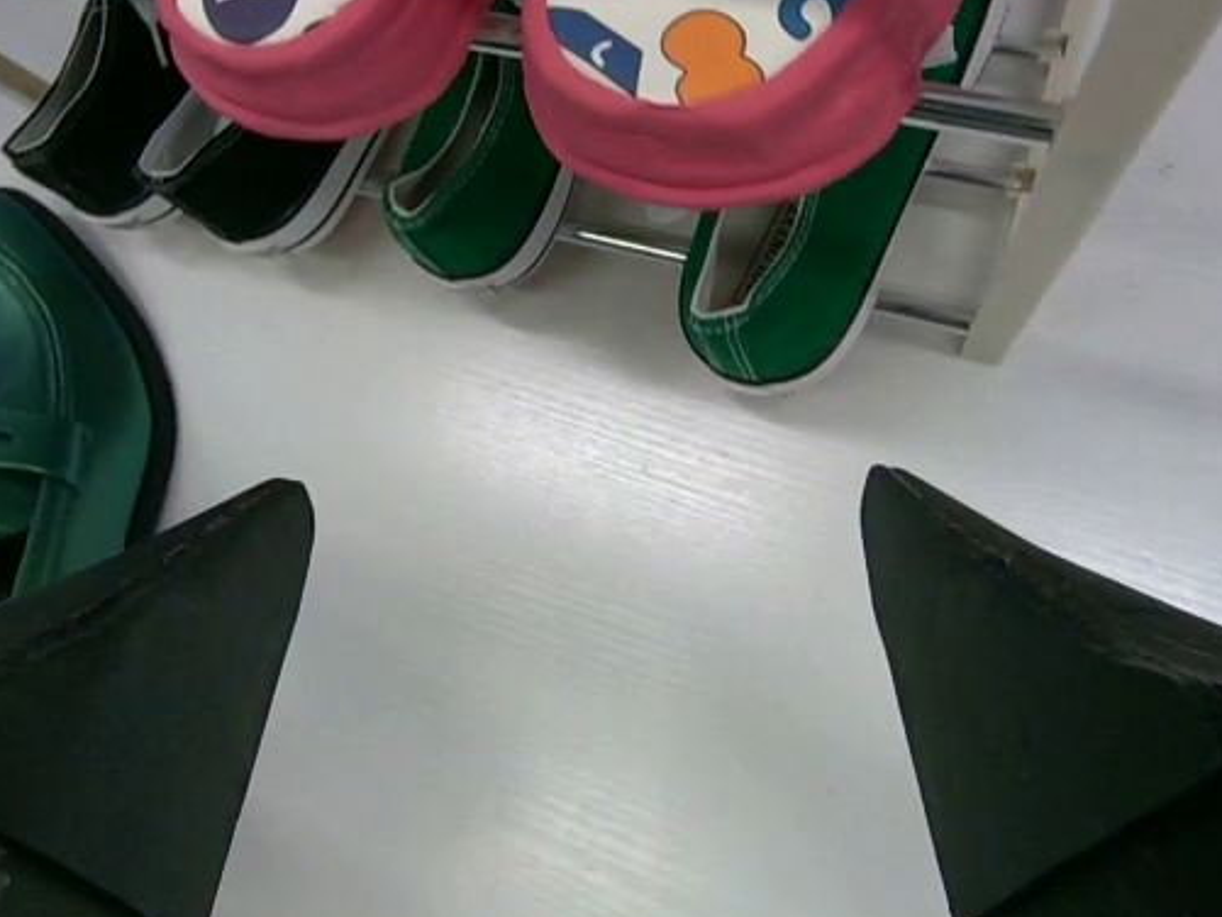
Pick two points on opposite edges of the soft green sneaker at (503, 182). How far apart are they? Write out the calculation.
True size ~ 6.6 cm
Opposite edges: (410, 140), (563, 210)
Size in pixels = sqrt((563 - 410)**2 + (210 - 140)**2) = 168 px
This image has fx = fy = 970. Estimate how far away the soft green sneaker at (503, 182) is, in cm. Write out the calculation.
Distance = focal length * true size / size in pixels = 970 * 6.6 / 168 = 38.1 cm
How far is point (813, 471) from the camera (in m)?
0.388
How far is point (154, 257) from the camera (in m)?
0.488
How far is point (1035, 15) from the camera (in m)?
0.397
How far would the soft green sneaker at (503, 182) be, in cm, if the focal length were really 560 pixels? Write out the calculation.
Distance = focal length * true size / size in pixels = 560 * 6.6 / 168 = 22.0 cm
